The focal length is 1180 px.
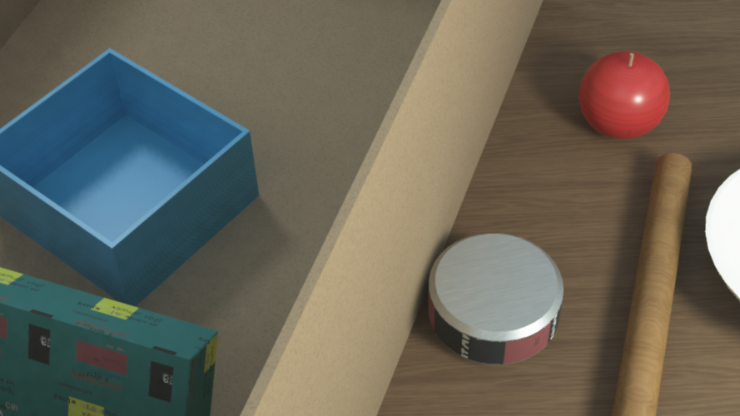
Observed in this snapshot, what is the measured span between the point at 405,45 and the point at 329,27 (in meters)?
0.07

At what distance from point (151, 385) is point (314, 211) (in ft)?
0.71

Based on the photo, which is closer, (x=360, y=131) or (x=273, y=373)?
(x=273, y=373)

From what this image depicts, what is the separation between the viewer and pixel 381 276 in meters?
0.64

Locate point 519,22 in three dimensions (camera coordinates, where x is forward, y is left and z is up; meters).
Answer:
(0.885, -0.112, 0.139)

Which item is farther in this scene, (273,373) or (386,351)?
(386,351)

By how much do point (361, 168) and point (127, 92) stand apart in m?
0.35

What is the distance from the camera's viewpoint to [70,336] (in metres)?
0.66

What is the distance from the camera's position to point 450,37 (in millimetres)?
661

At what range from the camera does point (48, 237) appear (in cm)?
79.3

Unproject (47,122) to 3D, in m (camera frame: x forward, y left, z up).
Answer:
(0.826, 0.225, 0.059)

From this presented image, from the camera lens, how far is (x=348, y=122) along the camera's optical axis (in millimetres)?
885

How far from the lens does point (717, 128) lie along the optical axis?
2.873ft

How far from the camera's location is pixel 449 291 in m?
0.74

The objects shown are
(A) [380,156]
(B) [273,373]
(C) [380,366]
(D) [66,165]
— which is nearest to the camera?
(B) [273,373]

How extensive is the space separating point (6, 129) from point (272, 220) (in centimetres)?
18.9

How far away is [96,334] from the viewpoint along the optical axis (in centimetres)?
65.2

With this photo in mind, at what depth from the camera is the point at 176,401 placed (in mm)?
651

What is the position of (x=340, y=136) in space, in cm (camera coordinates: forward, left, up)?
(87.6, 2.2, 5.3)

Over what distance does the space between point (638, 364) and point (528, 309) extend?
73 millimetres

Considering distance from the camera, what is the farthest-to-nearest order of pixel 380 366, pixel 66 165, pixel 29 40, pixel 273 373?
pixel 29 40
pixel 66 165
pixel 380 366
pixel 273 373

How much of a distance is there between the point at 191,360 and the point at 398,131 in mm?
170

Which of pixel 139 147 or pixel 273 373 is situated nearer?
pixel 273 373
